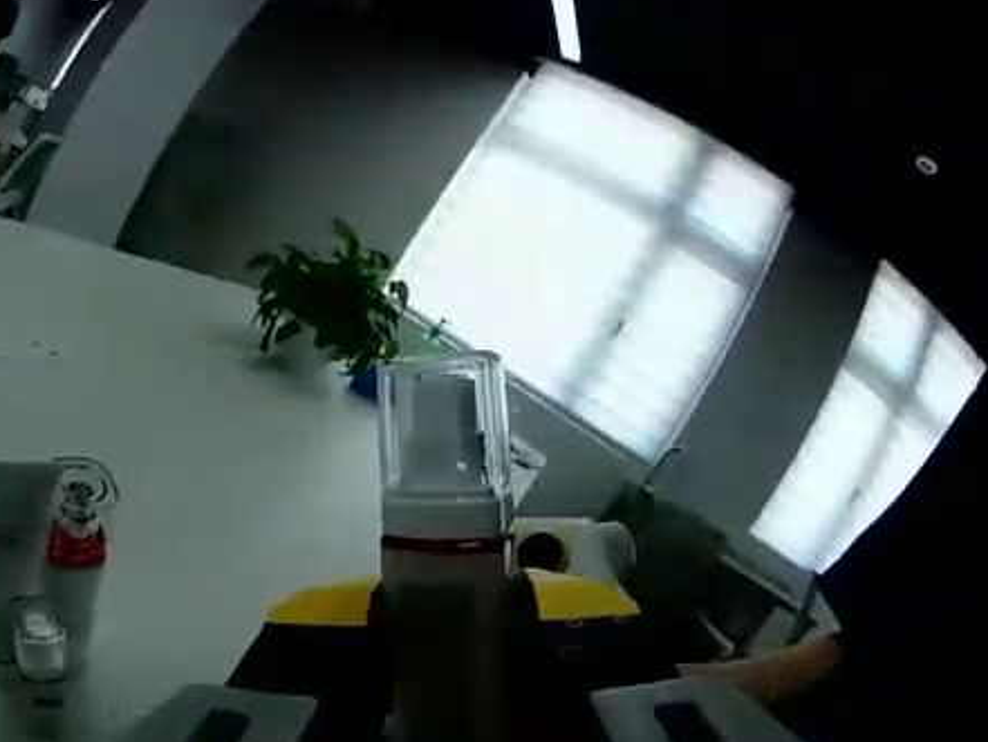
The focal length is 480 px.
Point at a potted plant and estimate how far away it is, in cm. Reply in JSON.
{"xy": [325, 301], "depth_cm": 100.4}
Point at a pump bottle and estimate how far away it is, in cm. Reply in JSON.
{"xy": [444, 561], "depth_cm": 9.3}
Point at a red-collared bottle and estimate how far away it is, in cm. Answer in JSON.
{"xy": [79, 534], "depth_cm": 18.2}
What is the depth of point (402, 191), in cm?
269.0
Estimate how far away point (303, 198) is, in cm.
285.0
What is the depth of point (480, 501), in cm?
9.4
